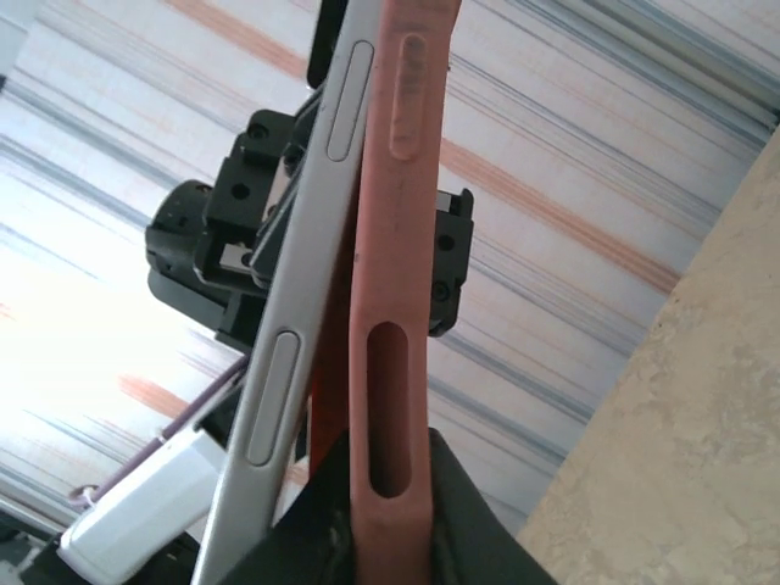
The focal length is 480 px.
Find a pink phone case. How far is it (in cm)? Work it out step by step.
Pixel: (396, 204)
Edge pixels: (352, 289), (429, 293)
Size in pixels = √((429 − 352)² + (293 − 289)²) = 77 px
Actual size ≈ 1.1 cm
Depth = focal length × actual size / size in pixels = 480 × 1.1 / 77 = 6.9 cm
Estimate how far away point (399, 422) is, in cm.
7.1
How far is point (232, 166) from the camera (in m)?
0.180
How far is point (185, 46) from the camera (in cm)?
66.4
